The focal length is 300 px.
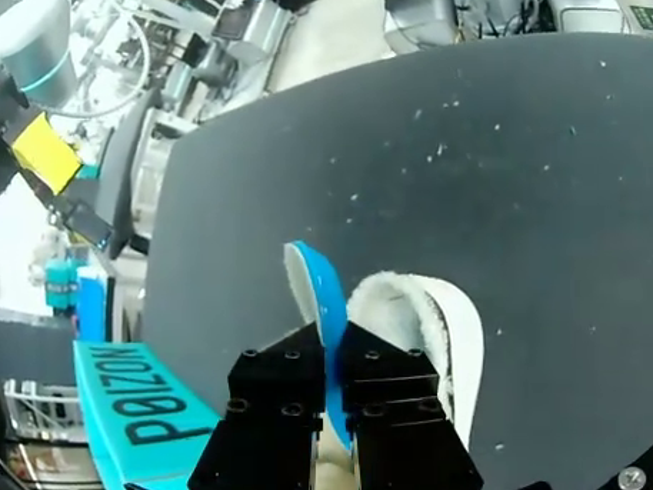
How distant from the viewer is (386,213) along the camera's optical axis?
21.6cm

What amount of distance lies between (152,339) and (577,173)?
0.630 meters

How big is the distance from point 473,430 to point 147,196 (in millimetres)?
3088

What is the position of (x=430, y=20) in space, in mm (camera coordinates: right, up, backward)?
(309, 655, -671)

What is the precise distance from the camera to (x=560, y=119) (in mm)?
138

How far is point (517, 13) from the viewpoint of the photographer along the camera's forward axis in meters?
0.596

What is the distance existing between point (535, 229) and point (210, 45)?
2436 mm

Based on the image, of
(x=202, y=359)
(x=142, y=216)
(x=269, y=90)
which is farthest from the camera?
(x=142, y=216)

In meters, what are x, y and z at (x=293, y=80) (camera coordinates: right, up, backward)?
(-0.191, 0.926, -1.526)

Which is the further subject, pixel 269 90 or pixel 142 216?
pixel 142 216

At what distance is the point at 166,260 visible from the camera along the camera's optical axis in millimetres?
469

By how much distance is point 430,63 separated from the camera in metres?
0.203

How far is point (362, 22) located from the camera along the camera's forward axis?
1.263m

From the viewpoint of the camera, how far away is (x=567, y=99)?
133mm

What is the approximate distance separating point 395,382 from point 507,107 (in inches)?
7.35

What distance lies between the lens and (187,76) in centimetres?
258.4

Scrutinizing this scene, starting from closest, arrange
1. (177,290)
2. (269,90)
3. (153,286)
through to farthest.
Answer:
(177,290)
(153,286)
(269,90)

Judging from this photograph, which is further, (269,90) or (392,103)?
(269,90)

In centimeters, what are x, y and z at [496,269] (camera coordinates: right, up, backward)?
(10.2, -1.7, -16.2)

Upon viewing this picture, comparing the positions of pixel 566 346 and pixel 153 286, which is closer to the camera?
pixel 566 346

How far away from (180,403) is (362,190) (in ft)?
1.130

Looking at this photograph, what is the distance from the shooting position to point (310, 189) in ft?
0.880

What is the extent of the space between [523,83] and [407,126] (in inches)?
3.81
